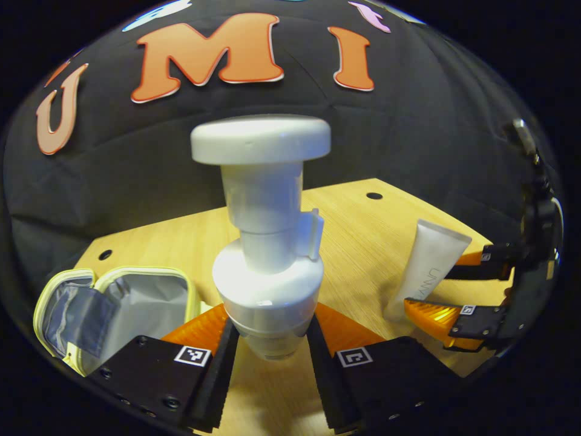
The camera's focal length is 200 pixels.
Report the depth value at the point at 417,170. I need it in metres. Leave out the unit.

0.728

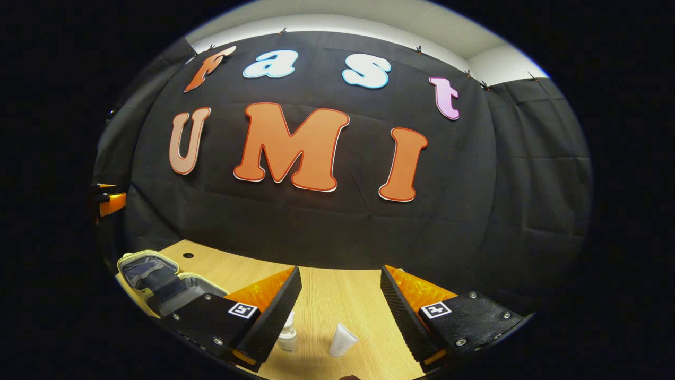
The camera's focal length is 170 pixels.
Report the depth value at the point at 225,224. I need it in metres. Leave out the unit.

0.544

